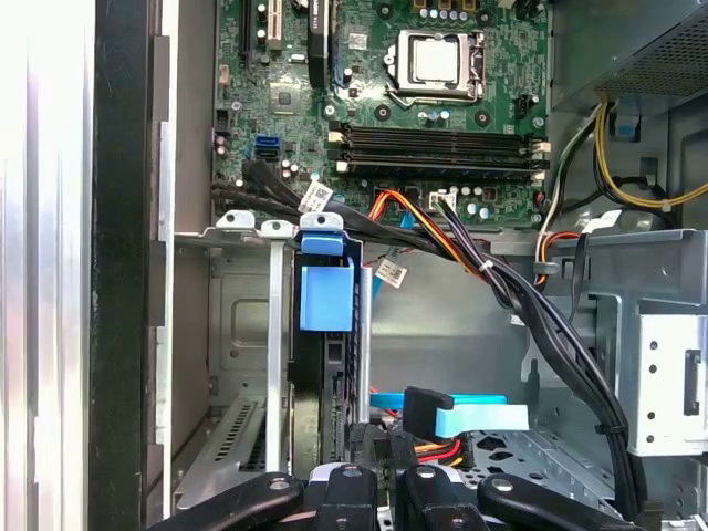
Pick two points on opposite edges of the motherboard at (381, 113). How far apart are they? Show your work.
Real size ≈ 24.4 cm
Opposite edges: (215, 113), (545, 113)
Size in pixels = 545 - 215 = 330 px
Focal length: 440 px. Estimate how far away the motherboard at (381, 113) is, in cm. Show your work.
Distance from the camera = focal length * real size / size in pixels = 440 * 24.4 / 330 = 32.5 cm
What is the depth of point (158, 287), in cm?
16.2
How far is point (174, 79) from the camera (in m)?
0.163
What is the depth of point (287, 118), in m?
0.314
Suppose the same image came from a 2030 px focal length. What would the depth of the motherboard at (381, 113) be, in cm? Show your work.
Distance from the camera = focal length * real size / size in pixels = 2030 * 24.4 / 330 = 150.1 cm
